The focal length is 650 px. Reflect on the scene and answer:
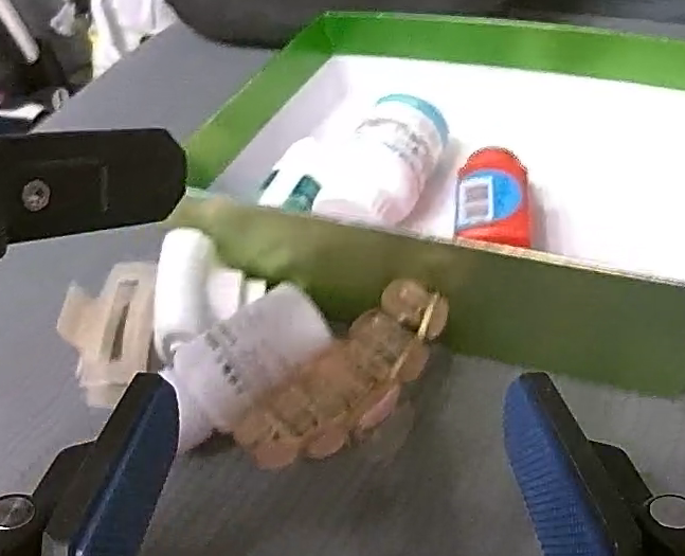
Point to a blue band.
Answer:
[384, 156]

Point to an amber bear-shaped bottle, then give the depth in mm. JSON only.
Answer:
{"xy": [348, 383], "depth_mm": 257}

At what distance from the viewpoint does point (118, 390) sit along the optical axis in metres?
0.296

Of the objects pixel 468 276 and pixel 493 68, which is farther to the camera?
pixel 493 68

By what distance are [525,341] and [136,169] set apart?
20.0 cm

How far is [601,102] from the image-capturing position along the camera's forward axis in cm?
37.8

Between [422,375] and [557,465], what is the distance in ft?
0.659

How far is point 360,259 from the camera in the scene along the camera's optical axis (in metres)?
0.282

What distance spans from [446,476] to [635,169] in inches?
8.75

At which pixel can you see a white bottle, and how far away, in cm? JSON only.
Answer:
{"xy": [249, 347], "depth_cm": 27.1}

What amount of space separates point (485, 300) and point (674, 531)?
19.4 cm

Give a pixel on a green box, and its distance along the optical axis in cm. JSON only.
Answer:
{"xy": [570, 321], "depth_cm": 25.0}

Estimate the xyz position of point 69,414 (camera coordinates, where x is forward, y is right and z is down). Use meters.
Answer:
(0.304, -0.136, 0.071)

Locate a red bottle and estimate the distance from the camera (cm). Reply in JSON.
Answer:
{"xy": [493, 198], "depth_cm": 29.3}

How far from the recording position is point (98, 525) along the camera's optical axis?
0.251 ft

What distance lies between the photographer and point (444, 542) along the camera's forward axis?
0.233m

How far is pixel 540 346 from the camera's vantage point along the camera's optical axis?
269 mm

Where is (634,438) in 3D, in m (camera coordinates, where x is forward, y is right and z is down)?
(0.247, 0.120, 0.069)

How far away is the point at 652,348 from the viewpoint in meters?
0.240

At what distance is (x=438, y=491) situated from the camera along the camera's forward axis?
0.819 ft

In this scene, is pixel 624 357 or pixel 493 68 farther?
pixel 493 68

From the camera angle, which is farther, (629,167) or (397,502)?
(629,167)
